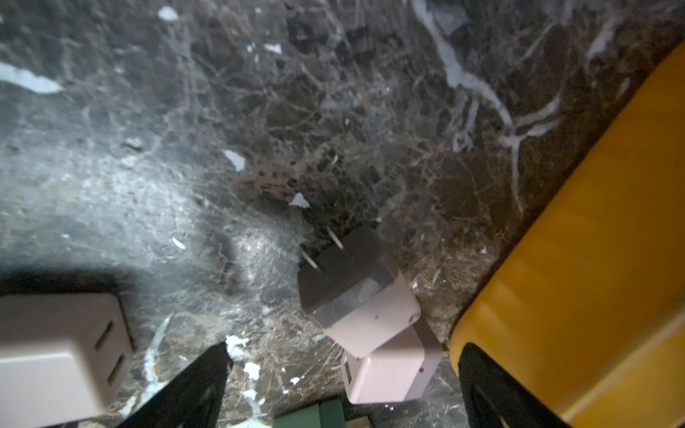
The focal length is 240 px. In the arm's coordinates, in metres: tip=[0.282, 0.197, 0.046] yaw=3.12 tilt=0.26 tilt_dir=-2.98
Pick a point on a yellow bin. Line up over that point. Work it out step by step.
Yellow bin: pixel (576, 315)
Going straight down, the gripper lands at: (336, 339)
Error right in the picture ~ 0.101 m
Error up in the picture ~ 0.008 m
Picture right, in the arm's axes = (cos(yaw), sin(yaw)) = (cos(3.12), sin(3.12)) = (-1.000, 0.022)
Picture up, in the arm's axes = (-sin(yaw), cos(yaw)) = (-0.022, -1.000)
Move = error right * picture right + error up * picture up = 0.101 * (-1.000, 0.022) + 0.008 * (-0.022, -1.000) = (-0.101, -0.006) m
Goal = tip + move = (0.282, 0.197) + (-0.101, -0.006) = (0.181, 0.191) m
Length of the move = sqrt((-0.101)**2 + (-0.006)**2) = 0.101 m
Already lined up (within 0.02 m)? 0.101 >= 0.02, so no
